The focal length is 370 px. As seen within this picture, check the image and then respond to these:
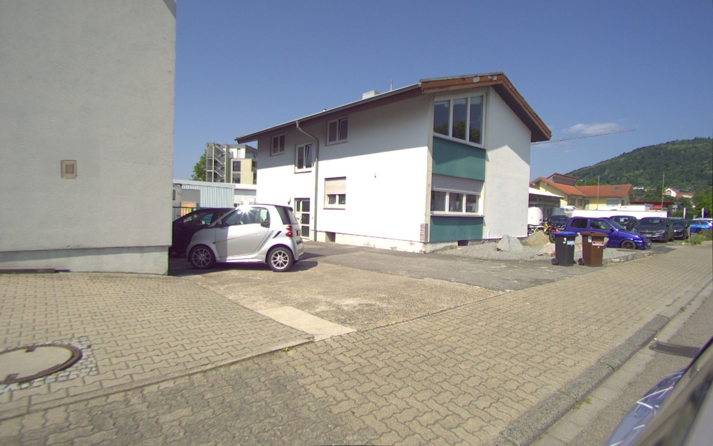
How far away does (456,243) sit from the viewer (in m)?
14.0

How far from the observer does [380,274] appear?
824cm

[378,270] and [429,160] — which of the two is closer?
[378,270]

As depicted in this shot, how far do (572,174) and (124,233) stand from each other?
83400 mm

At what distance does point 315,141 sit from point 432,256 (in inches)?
343

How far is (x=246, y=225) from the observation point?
28.3 ft

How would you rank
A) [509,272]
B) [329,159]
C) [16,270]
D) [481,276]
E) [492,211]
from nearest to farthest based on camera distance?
[16,270], [481,276], [509,272], [492,211], [329,159]

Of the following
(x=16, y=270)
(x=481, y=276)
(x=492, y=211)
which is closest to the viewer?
(x=16, y=270)

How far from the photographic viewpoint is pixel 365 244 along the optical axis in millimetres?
15082

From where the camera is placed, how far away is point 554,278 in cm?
773

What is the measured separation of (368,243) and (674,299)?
32.1 feet

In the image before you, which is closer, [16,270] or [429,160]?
[16,270]

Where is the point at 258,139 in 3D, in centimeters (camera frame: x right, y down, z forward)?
(-564, -460, 2225)

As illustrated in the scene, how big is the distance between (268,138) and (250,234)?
13.7 metres

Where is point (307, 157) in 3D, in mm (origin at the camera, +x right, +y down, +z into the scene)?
(-2219, -2962, 18632)

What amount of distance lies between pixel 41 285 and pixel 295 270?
15.0 feet

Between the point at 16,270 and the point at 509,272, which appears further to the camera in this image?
the point at 509,272

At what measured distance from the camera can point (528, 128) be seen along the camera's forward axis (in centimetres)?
1764

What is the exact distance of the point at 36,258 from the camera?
6.12 metres

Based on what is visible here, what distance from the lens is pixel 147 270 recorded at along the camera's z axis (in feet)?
23.6

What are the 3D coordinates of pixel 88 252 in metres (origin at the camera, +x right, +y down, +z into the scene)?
(-4.71, 0.58, 6.58)

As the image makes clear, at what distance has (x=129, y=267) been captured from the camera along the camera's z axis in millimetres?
6992

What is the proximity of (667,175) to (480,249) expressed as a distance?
42.8 m
